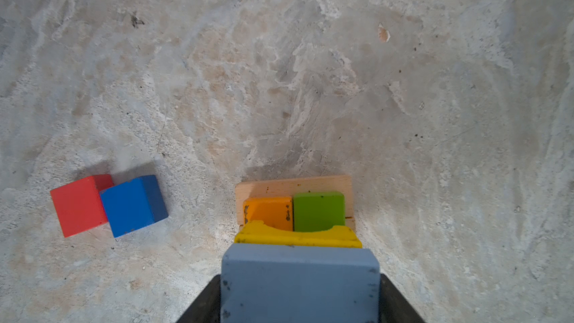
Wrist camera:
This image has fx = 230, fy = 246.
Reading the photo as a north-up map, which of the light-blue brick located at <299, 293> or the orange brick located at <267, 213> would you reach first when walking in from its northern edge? The orange brick
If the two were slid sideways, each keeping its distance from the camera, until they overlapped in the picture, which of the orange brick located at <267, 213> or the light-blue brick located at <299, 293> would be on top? The light-blue brick
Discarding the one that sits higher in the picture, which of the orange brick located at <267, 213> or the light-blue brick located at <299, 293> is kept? The light-blue brick
